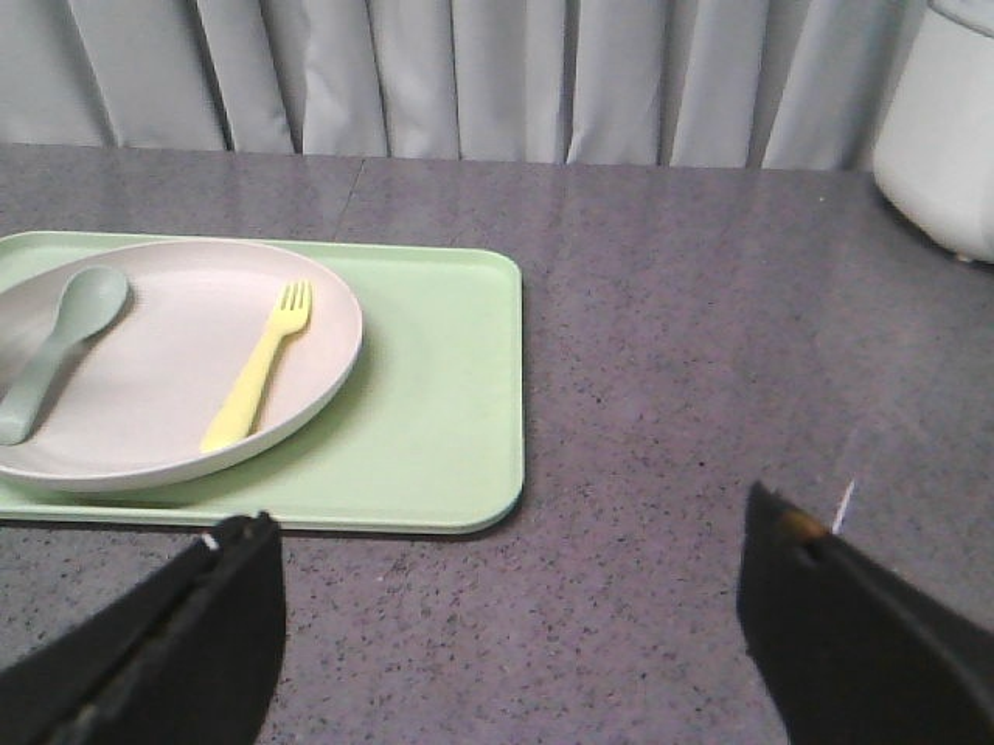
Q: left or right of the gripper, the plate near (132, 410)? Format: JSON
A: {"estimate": "left"}
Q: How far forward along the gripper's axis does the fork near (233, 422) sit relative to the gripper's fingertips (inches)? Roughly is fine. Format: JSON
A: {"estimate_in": 11}
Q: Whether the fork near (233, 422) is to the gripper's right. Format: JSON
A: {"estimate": false}
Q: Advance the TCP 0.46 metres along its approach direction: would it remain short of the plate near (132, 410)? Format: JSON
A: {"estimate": false}
